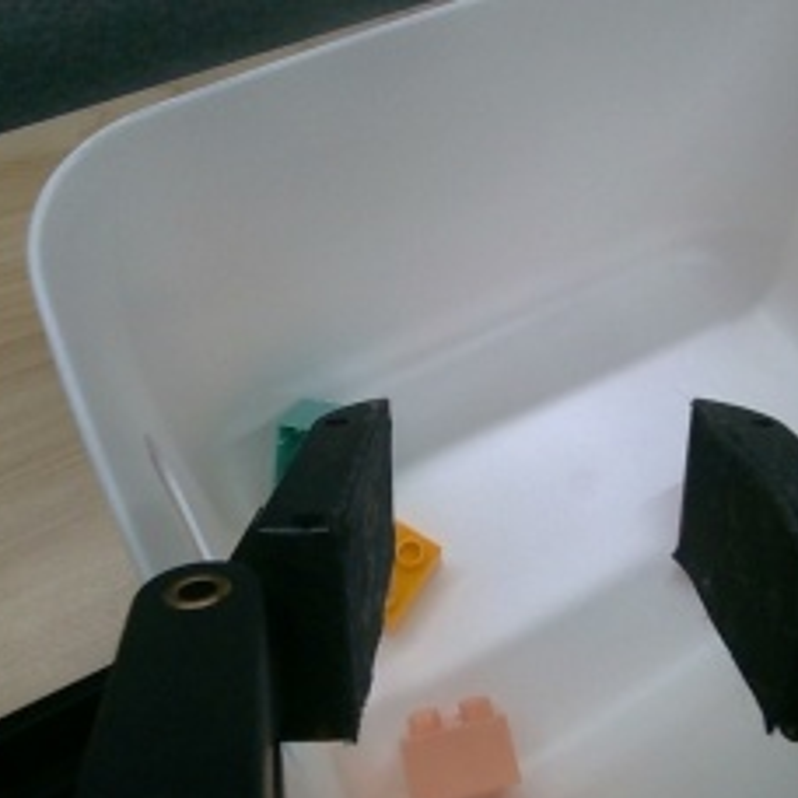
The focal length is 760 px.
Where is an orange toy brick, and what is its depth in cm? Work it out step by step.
Location: (456, 750)
Edge pixels: (402, 764), (508, 740)
Span in pixels = sqrt((508 - 402)**2 + (764 - 740)**2) = 109 px
Real span ~ 3.1 cm
Distance from the camera = focal length * real span / span in pixels = 760 * 3.1 / 109 = 21.6 cm
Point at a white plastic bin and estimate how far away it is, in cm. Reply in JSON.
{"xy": [540, 218], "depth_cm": 27.6}
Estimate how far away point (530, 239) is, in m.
0.283
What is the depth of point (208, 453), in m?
0.262
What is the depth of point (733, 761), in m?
0.255
